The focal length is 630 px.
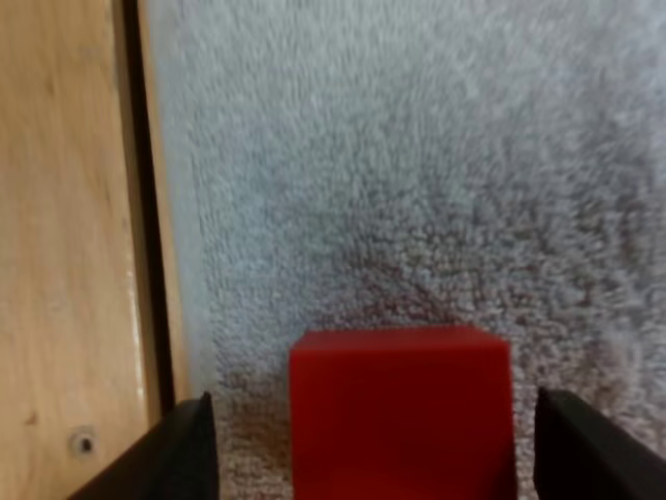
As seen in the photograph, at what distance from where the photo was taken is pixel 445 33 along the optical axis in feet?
0.496

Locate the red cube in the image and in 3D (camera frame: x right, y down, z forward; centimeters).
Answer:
(401, 401), at (1.0, 2.4, 10.9)

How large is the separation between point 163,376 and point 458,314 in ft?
0.238

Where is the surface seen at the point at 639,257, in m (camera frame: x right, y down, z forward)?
(0.069, 0.000, 0.147)

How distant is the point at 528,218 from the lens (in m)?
0.149

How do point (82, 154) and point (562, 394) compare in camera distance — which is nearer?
point (562, 394)

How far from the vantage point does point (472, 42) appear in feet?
0.495

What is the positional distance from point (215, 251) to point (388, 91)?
5.6 cm

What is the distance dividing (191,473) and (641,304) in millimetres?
106

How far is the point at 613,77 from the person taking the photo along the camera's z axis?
0.149 m

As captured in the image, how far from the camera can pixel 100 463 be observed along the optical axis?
151 mm

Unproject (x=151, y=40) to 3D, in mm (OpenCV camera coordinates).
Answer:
(-46, -53, 154)

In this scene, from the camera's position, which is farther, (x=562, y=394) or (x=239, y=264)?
(x=239, y=264)

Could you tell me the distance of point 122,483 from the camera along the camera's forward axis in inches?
3.22

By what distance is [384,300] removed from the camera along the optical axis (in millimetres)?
149

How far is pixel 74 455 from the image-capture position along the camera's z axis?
15.1 centimetres
